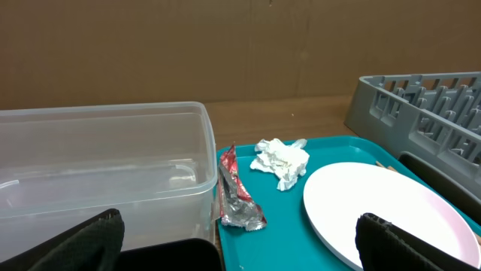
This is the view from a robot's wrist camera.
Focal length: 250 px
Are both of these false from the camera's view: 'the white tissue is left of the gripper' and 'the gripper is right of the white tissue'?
Yes.
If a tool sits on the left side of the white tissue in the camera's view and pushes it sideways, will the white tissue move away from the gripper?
Yes.
